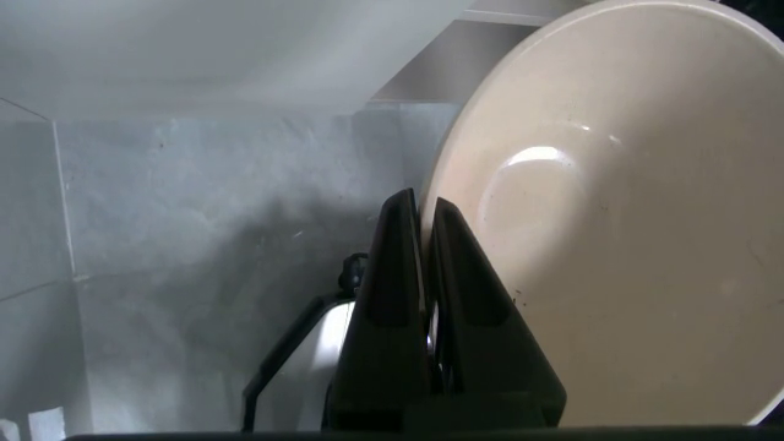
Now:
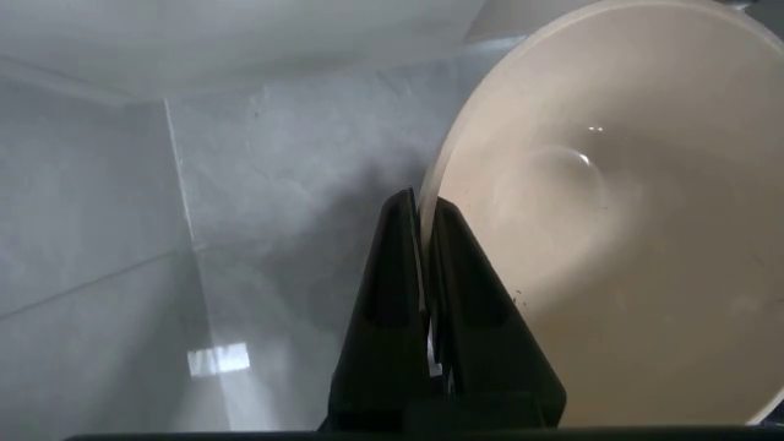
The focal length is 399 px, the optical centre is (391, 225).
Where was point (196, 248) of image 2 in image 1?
[77, 279]
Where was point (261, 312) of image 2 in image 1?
[151, 346]
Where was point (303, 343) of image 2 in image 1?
[197, 376]
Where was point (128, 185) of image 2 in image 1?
[11, 207]
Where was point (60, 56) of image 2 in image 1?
[11, 76]
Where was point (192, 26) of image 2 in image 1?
[168, 70]
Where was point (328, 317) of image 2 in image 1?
[226, 347]
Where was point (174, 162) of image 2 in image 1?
[58, 186]
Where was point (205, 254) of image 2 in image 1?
[88, 285]
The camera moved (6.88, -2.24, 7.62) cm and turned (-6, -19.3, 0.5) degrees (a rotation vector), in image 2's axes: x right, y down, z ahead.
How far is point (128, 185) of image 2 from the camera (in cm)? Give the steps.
In image 1: (11, 207)
Lens distortion: small
With the camera's turn undone = (11, 207) rotated by (6, 19.3, -0.5) degrees = (209, 175)
Disparity in x = 209 − 128 = 81 px
Pixels from centre = 209 − 391 = -182 px
Depth = (focal length × move right − pixels from centre × move ahead) / disparity = (399 × 6.88 − (-182) × 7.62) / 81 = (2745.12 − (-1386.84)) / 81 = 4131.96 / 81 = 51.0 cm
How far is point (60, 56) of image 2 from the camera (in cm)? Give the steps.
In image 1: (11, 76)
Lens distortion: small
With the camera's turn undone = (11, 76) rotated by (6, 19.3, -0.5) degrees = (201, 66)
Disparity in x = 201 − 60 = 141 px
Pixels from centre = 201 − 391 = -190 px
Depth = (focal length × move right − pixels from centre × move ahead) / disparity = (399 × 6.88 − (-190) × 7.62) / 141 = (2745.12 − (-1447.8)) / 141 = 4192.92 / 141 = 29.7 cm
